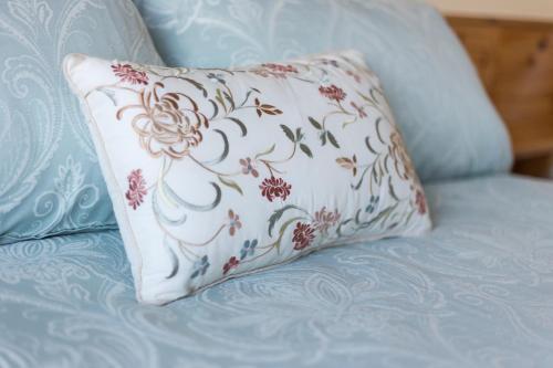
the white pillow near (243, 165) observed depth:
1.26 m
